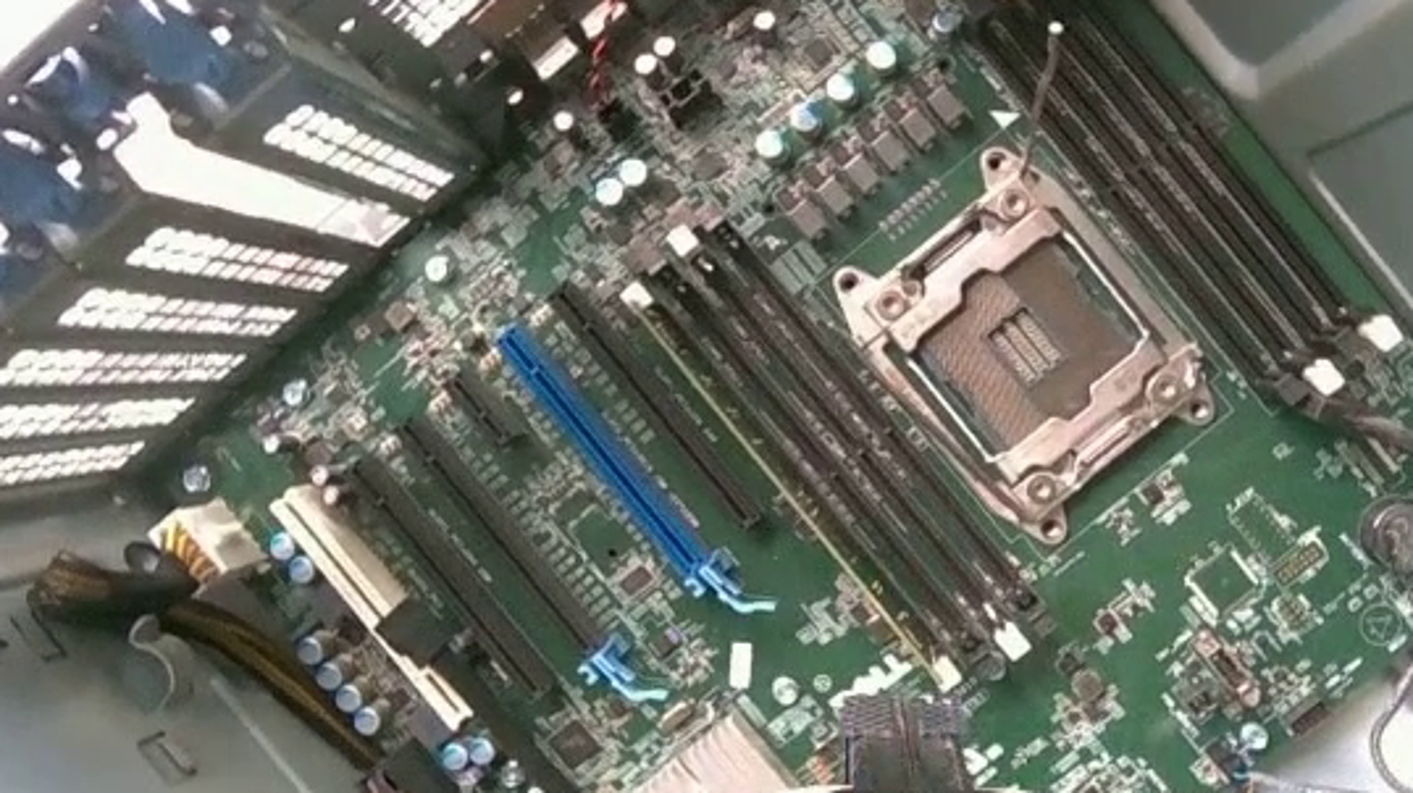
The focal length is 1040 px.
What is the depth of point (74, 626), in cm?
26.5
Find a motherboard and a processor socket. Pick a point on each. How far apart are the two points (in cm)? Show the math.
Motherboard: at (881, 340), depth ≈ 31.0 cm
Processor socket: at (1015, 332), depth ≈ 30.8 cm
Gap across the image ≈ 4.0 cm
Depth gap = 31.0 - 30.8 = 0.2 cm
Straight-line distance = √(gap across the image² + depth gap²) = √(4.0² + 0.2²) = 4.0 cm
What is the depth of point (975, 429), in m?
0.309
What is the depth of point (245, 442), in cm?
31.9
